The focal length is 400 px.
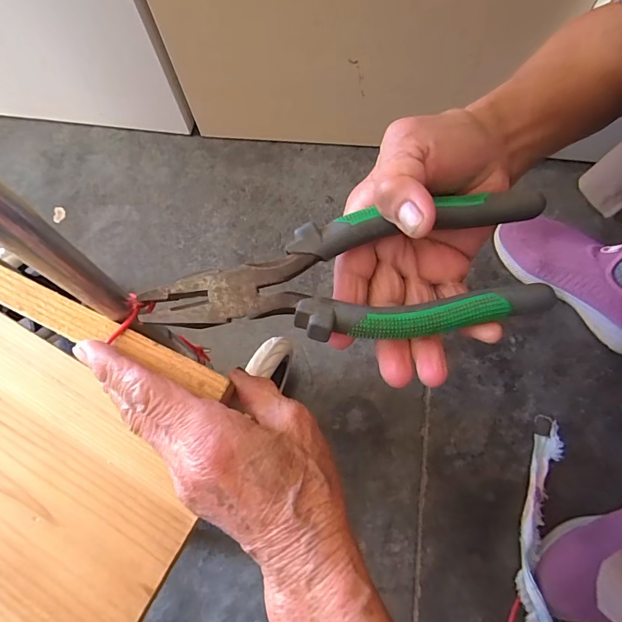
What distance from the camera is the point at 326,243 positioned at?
7.85 inches

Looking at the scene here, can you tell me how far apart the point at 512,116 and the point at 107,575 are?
1.306 feet

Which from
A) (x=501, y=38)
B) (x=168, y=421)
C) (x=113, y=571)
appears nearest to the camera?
(x=168, y=421)

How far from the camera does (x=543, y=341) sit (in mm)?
526

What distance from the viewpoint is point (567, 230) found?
520 millimetres

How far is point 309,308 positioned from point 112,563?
244mm

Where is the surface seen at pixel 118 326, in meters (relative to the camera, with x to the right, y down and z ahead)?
(-0.098, 0.008, 0.203)

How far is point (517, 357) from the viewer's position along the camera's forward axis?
52.1 cm

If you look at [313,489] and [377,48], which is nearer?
[313,489]

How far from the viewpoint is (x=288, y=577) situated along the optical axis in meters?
0.172

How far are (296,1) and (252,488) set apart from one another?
1.603ft

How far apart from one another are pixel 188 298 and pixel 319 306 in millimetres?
65

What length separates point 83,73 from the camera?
57.2 centimetres

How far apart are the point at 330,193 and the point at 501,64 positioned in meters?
0.265

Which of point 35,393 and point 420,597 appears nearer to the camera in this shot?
point 35,393

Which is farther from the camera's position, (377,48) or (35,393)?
(377,48)

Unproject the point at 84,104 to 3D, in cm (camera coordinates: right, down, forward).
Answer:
(-35.3, -32.1, 61.8)

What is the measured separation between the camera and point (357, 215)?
0.203 meters

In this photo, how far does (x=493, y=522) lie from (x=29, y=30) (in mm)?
850

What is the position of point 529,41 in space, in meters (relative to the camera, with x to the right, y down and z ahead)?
(0.240, -0.296, 0.436)

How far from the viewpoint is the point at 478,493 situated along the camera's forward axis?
47.7cm

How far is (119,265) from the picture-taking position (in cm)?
57.9

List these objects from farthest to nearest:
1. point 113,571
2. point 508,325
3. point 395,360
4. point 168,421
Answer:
point 508,325 → point 113,571 → point 395,360 → point 168,421
